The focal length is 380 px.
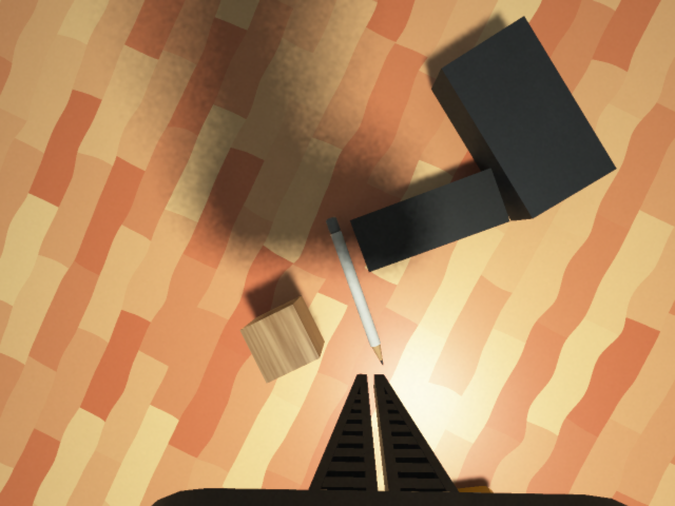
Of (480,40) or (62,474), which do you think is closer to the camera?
(480,40)

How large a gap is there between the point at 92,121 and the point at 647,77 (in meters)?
0.34

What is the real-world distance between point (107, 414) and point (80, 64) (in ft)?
0.75

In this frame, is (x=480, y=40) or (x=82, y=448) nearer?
(x=480, y=40)

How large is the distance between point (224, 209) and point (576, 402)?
0.25m

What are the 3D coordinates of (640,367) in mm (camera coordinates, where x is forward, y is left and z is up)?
(232, -186, -70)

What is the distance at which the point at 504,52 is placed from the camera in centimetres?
20.1

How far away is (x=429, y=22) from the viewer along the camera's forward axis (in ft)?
0.76

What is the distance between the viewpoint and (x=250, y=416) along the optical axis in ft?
0.81

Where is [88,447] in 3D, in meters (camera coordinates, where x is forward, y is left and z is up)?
(0.252, 0.166, -0.130)

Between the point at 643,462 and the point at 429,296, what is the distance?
6.57 inches

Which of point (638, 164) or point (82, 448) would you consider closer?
point (638, 164)

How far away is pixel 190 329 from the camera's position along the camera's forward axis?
24.5cm

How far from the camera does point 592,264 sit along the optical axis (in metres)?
0.23

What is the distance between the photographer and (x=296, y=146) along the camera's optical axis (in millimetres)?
237

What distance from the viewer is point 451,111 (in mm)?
222

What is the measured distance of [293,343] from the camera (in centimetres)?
20.9
